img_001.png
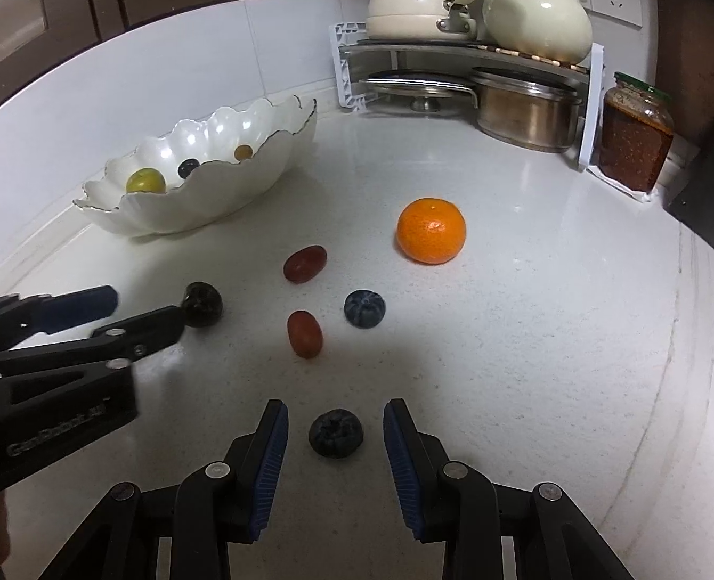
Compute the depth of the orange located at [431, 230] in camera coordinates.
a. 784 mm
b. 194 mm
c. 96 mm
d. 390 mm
b

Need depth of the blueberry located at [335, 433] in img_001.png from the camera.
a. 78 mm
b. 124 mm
b

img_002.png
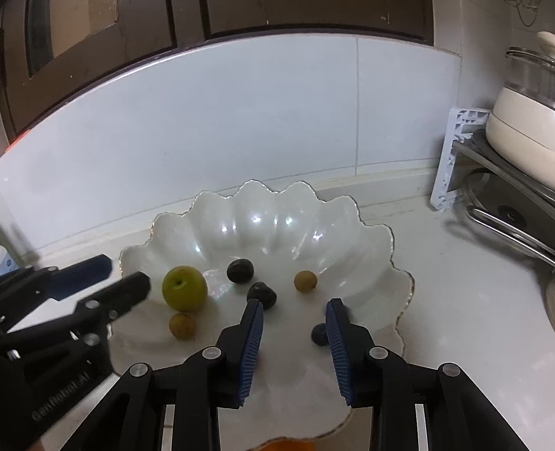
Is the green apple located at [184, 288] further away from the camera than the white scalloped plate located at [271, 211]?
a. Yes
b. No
b

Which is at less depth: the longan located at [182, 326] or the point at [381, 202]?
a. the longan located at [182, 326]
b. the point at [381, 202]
a

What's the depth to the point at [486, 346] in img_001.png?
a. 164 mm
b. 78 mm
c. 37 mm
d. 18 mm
a

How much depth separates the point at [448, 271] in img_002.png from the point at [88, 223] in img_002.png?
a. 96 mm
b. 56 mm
b

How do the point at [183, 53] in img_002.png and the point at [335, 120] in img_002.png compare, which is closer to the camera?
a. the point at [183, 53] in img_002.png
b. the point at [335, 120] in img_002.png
a

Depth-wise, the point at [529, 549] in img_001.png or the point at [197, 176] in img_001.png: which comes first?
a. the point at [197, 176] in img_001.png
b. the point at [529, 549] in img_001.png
b

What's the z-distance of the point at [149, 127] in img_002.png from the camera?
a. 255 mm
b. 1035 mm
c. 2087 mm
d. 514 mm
a

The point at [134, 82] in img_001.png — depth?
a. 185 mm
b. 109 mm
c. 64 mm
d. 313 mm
d

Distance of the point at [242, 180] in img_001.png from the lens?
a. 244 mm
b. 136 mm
a

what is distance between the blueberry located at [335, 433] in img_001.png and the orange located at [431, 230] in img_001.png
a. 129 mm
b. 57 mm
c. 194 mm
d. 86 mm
a

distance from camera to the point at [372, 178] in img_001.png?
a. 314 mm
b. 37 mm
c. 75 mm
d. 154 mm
a

